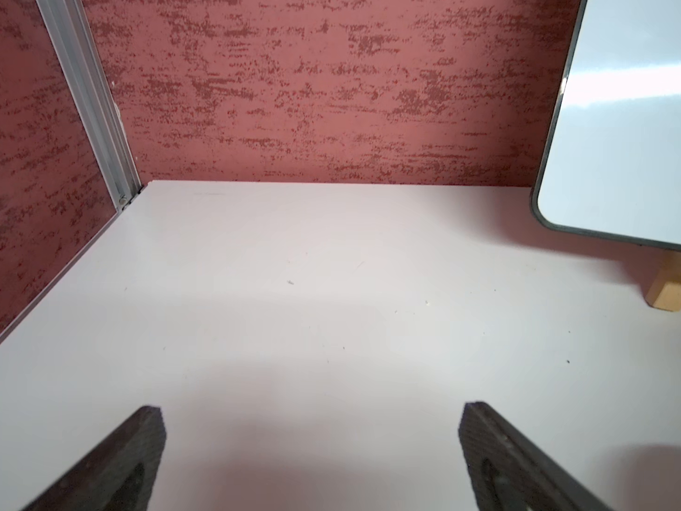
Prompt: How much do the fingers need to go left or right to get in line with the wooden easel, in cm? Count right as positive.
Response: +30.4

